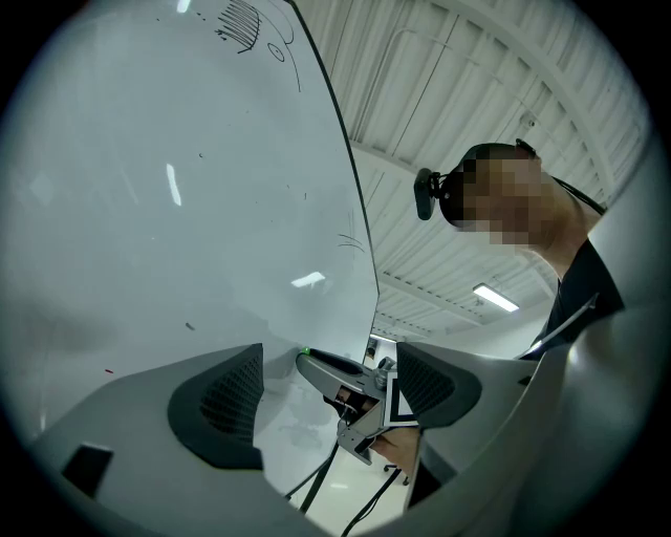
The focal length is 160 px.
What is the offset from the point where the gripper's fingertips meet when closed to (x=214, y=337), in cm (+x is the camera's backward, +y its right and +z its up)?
(-0.5, -11.5, -0.9)

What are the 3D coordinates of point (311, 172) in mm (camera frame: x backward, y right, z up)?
(-234, -37, 156)

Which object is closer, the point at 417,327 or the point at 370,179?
the point at 370,179

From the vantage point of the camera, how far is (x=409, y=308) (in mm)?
3452

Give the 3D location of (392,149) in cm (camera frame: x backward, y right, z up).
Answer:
(-122.2, 54.0, 110.4)

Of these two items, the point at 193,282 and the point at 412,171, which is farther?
the point at 412,171

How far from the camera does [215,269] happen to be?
0.117 m

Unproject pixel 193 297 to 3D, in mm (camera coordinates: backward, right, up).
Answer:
(-100, -111, -23)

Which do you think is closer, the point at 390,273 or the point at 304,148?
the point at 304,148

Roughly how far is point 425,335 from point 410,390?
209.66 inches

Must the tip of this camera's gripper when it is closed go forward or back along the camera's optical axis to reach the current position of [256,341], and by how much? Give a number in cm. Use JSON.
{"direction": "forward", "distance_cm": 4.9}

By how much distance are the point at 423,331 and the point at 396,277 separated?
8.890ft

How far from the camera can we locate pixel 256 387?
0.069m

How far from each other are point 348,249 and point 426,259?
88.64 inches

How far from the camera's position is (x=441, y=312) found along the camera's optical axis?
309.1cm

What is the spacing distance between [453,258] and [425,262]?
1.403ft

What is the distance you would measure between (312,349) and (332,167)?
352mm

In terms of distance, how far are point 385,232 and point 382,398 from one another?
2.129 m

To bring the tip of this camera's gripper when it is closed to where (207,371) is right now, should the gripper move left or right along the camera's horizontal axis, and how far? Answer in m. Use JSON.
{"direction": "left", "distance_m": 0.056}

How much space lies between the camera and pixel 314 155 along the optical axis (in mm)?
233

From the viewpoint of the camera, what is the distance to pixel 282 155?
0.172 m

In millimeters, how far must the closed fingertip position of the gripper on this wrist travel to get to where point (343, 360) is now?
167

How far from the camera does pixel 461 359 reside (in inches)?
1.96

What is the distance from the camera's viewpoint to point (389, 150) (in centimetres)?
124.1

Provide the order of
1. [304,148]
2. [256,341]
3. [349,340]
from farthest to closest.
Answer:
[349,340] → [304,148] → [256,341]

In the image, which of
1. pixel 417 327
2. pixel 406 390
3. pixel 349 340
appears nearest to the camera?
pixel 406 390

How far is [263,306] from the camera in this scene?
0.169 meters
